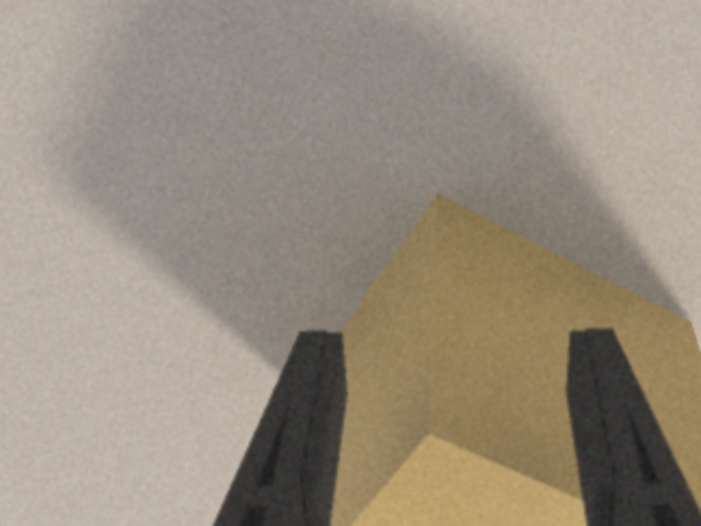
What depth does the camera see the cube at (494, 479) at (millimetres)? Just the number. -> 132
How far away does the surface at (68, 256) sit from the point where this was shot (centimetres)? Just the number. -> 19.2
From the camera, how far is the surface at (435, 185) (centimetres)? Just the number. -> 17.4
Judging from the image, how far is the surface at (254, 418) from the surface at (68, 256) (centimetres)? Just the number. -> 5.5
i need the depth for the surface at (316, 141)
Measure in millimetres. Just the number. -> 171
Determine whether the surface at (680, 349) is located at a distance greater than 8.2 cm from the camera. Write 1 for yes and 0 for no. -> 1
